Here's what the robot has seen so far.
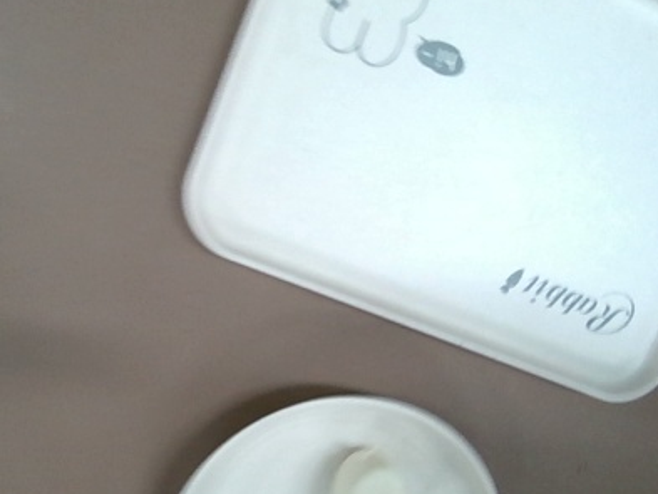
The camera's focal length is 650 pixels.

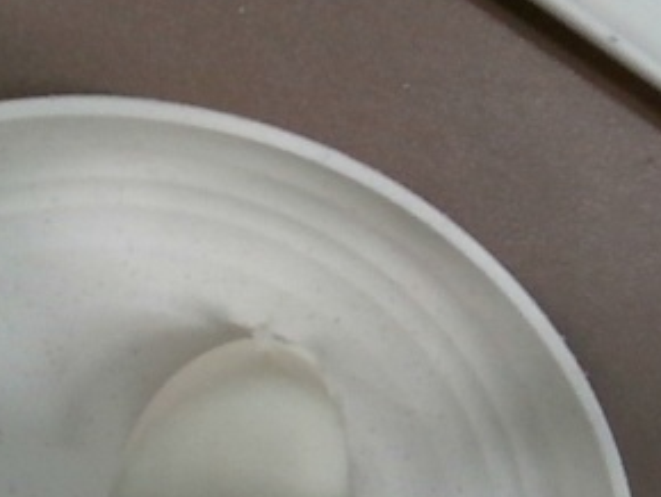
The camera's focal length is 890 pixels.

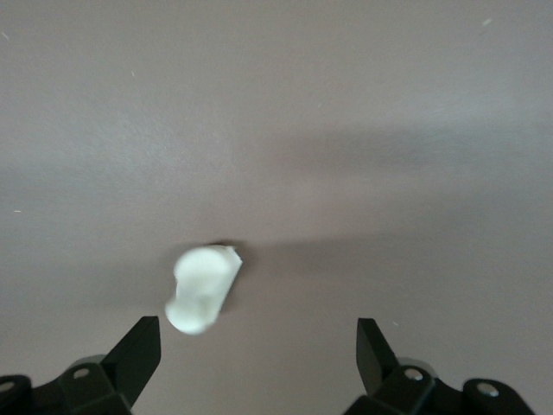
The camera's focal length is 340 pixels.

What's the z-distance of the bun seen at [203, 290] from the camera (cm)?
25.8 cm

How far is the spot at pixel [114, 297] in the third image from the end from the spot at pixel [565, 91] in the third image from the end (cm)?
27.2 cm

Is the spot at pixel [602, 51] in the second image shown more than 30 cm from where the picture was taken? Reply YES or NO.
NO

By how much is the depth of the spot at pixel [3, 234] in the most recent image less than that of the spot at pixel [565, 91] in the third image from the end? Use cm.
11.9 cm

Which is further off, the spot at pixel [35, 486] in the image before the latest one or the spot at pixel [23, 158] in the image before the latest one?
the spot at pixel [35, 486] in the image before the latest one

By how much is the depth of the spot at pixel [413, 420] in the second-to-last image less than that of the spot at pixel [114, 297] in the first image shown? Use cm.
16.7 cm

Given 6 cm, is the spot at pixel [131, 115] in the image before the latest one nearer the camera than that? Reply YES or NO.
NO

